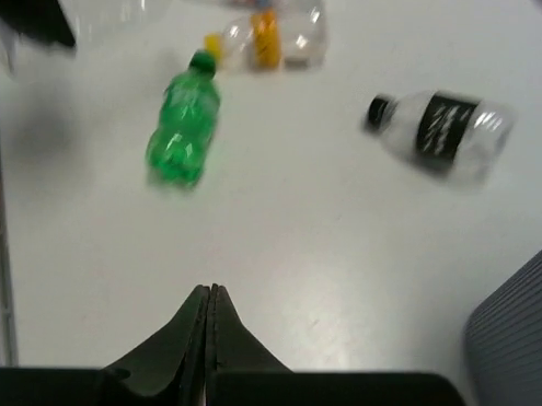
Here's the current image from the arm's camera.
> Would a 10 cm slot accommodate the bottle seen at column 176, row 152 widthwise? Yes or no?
yes
